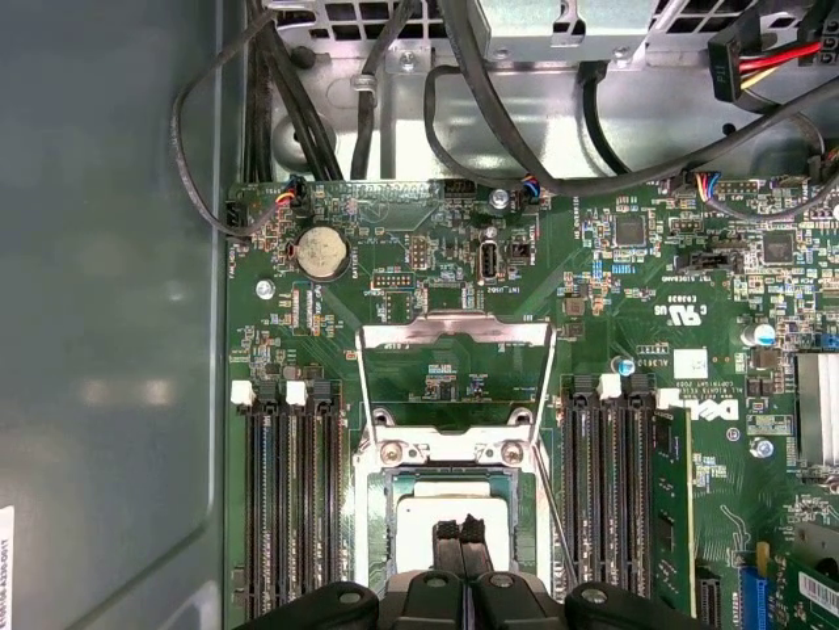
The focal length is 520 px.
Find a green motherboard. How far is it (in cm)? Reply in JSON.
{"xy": [650, 328], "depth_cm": 20.4}
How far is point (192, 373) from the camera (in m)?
0.188
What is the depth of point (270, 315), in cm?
20.9
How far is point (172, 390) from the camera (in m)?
0.174
